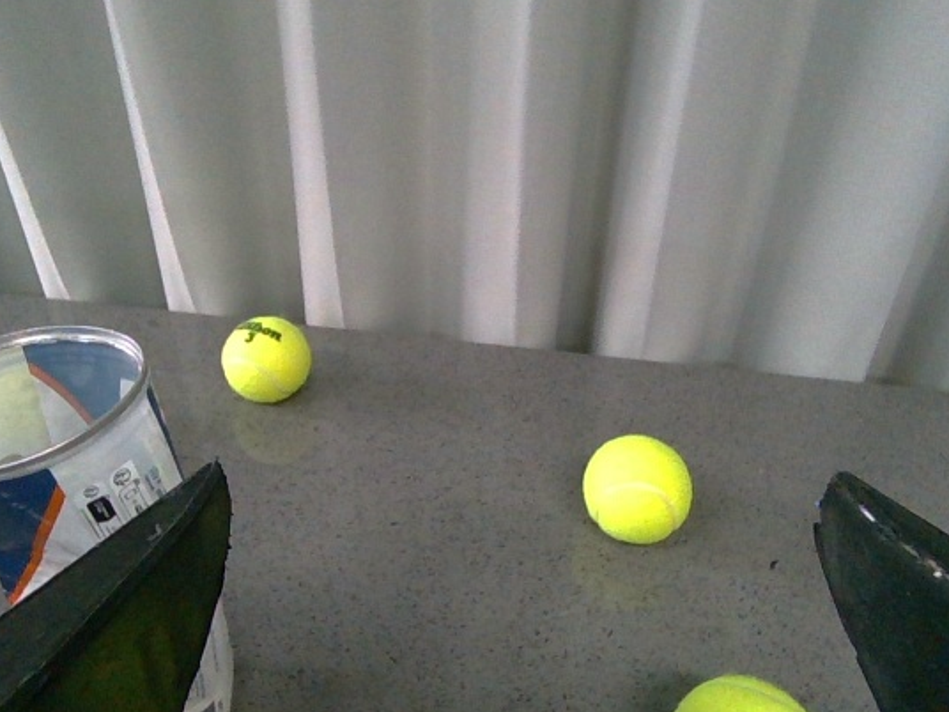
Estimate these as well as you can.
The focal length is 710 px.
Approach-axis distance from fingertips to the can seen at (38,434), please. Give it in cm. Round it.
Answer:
13 centimetres
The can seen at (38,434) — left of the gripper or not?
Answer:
yes
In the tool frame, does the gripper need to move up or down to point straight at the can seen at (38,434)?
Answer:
down
